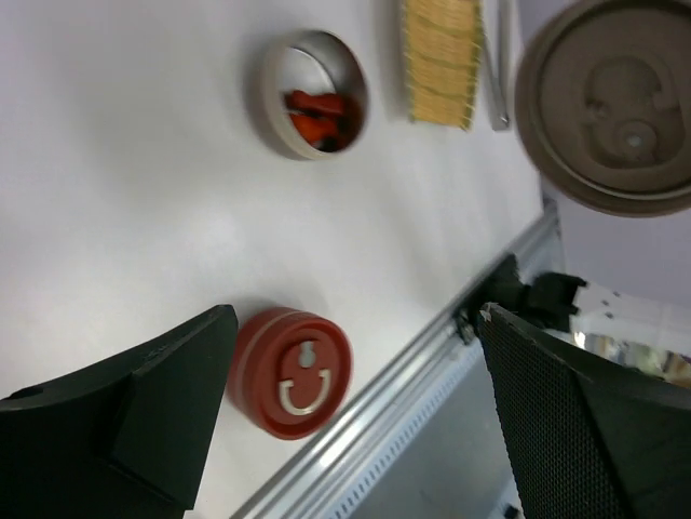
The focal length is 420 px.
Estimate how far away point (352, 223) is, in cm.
49.3
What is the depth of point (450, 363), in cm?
66.8
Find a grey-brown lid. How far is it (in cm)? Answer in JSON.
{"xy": [603, 85], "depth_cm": 21.4}
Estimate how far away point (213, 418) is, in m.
0.13
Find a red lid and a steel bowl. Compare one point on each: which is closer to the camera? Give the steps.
Red lid: at (292, 367), depth ≈ 37.8 cm
Steel bowl: at (310, 62), depth ≈ 41.7 cm
Depths: 37.8 < 41.7
Closer: red lid
